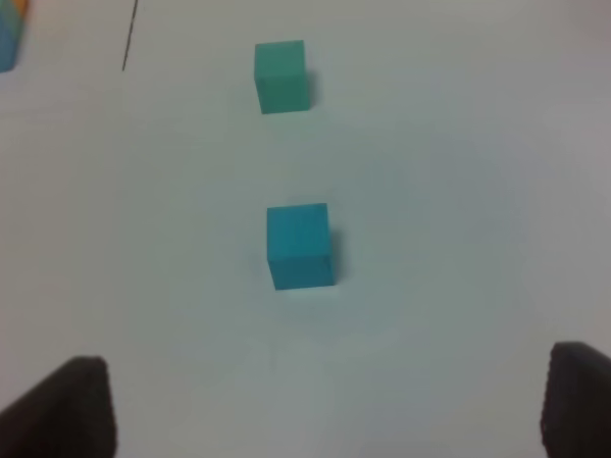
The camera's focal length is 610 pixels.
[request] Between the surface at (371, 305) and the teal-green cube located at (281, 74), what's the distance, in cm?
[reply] 20.0
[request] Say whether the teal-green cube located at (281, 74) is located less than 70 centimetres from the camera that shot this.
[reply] Yes.
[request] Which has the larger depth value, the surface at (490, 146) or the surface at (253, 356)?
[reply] surface at (490, 146)
